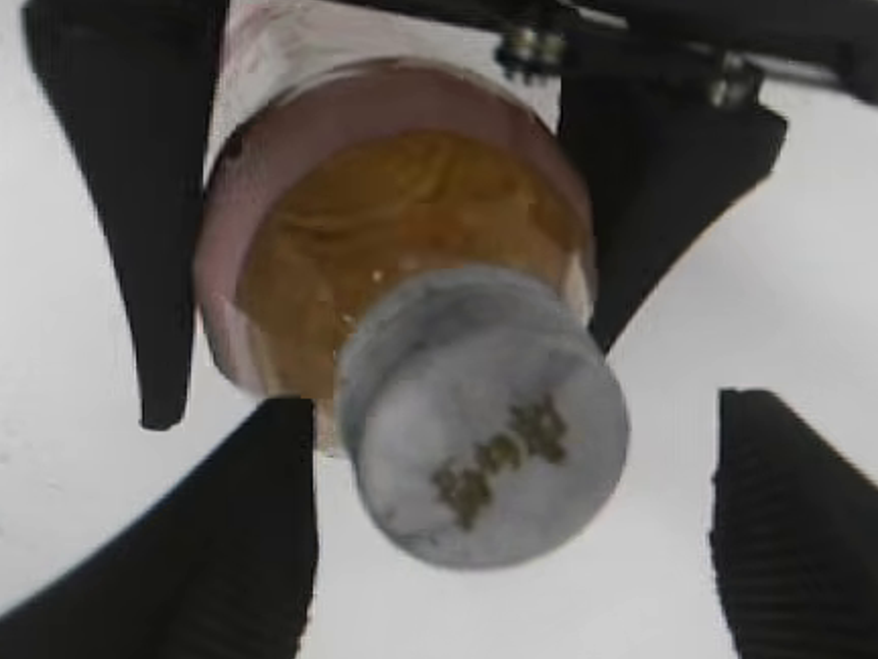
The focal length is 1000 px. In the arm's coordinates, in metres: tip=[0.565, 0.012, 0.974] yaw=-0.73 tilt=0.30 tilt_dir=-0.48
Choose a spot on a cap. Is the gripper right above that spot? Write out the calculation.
Cap: pixel (482, 426)
Where the gripper would land: (321, 126)
Gap right in the image ≈ -0.011 m, after correcting for the viewing angle (in raw pixels, the point is right of the landing spot)
Gap up in the image ≈ 0.020 m, after correcting for the viewing angle (in raw pixels, the point is below the landing spot)
Image right, in the arm's axes = (cos(yaw), sin(yaw)) = (cos(-0.73), sin(-0.73)) = (0.745, -0.667)
Image up, in the arm's axes = (-sin(yaw), cos(yaw)) = (0.667, 0.745)
Move = gap right × image right + gap up × image up = -0.011 × (0.745, -0.667) + 0.020 × (0.667, 0.745) = (0.005, 0.022) m
Goal = tip + move = (0.565, 0.012) + (0.005, 0.022) = (0.570, 0.034) m
Distance to move = √(0.005² + 0.022²) = 0.023 m
Lined up (within 0.02 m)? 0.023 ≥ 0.02, so no
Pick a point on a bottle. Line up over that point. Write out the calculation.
Bottle: pixel (389, 218)
Where the gripper would land: (321, 126)
Gap right in the image ≈ -0.013 m, after correcting for the viewing angle (in raw pixels, the point is right of the landing spot)
Gap up in the image ≈ 0.029 m, after correcting for the viewing angle (in raw pixels, the point is below the landing spot)
Image right, in the arm's axes = (cos(yaw), sin(yaw)) = (cos(-0.73), sin(-0.73)) = (0.745, -0.667)
Image up, in the arm's axes = (-sin(yaw), cos(yaw)) = (0.667, 0.745)
Move = gap right × image right + gap up × image up = -0.013 × (0.745, -0.667) + 0.029 × (0.667, 0.745) = (0.010, 0.030) m
Goal = tip + move = (0.565, 0.012) + (0.010, 0.030) = (0.575, 0.042) m
Distance to move = √(0.010² + 0.030²) = 0.032 m
Already lined up (within 0.02 m)? 0.032 ≥ 0.02, so no
